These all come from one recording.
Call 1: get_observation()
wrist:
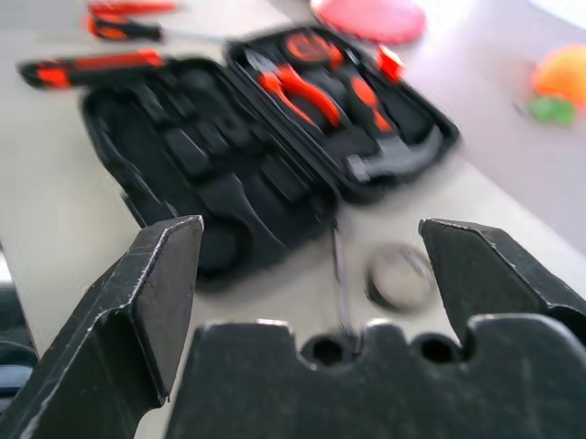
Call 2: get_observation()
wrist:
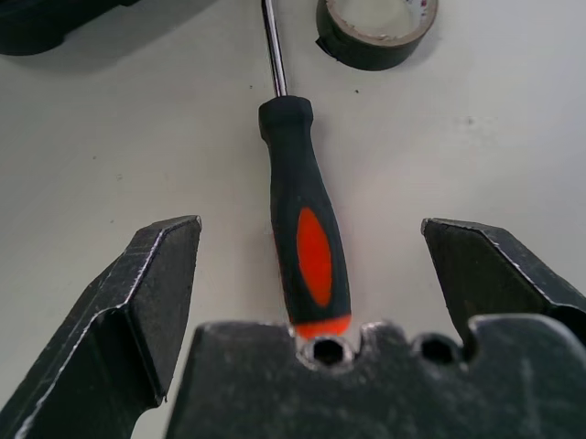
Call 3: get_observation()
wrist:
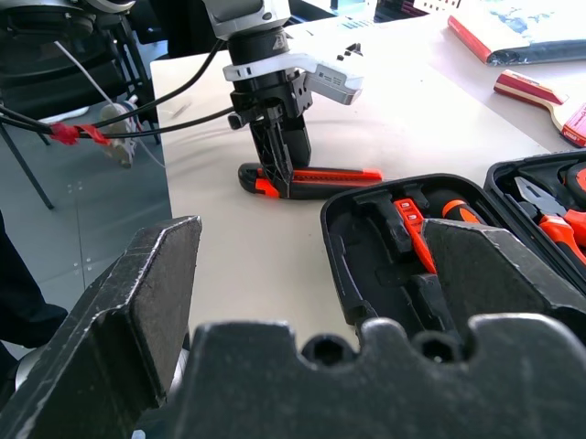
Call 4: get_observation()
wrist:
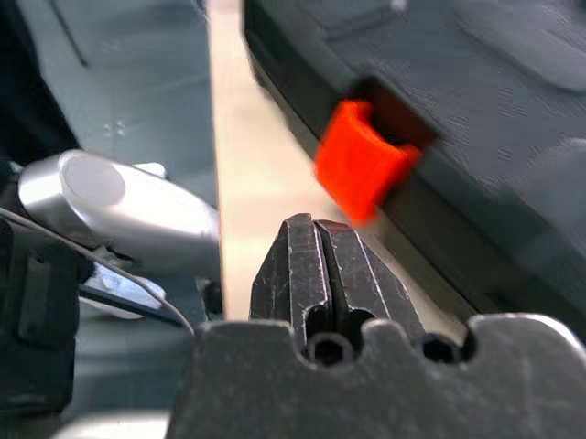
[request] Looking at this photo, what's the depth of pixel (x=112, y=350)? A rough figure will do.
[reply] It's roughly 871 mm from the lens.
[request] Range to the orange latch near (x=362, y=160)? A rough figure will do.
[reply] Somewhere near 114 mm.
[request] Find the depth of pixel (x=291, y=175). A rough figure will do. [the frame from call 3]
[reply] It's about 317 mm away.
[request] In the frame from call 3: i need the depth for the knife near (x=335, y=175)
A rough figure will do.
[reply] Its depth is about 330 mm.
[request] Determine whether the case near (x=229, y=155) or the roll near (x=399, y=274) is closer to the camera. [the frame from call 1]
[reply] The roll is closer.
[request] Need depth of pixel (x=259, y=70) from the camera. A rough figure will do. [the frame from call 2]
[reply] Looks like 152 mm.
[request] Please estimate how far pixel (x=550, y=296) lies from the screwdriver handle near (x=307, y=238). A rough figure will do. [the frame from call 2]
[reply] About 78 mm, straight-line.
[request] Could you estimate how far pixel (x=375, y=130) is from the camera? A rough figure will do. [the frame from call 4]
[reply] Somewhere near 124 mm.
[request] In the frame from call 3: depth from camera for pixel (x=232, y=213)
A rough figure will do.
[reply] Roughly 320 mm.
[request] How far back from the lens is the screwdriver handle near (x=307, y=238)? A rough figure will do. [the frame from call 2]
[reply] It's 129 mm away.
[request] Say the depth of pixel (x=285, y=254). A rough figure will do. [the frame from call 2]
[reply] About 129 mm.
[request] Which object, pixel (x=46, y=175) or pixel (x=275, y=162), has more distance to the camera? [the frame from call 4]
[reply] Farther: pixel (x=46, y=175)
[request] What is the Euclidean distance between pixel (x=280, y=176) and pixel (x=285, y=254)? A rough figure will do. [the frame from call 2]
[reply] Looks like 28 mm.
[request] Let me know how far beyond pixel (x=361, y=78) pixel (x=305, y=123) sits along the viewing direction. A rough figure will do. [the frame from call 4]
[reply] 34 mm behind.
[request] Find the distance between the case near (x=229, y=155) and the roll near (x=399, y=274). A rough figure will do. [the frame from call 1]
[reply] Estimated: 165 mm.
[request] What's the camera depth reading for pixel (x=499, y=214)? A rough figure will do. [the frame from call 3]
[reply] Pixel (x=499, y=214) sits about 267 mm away.
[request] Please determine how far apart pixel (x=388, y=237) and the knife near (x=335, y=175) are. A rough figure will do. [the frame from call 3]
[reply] 86 mm or so.
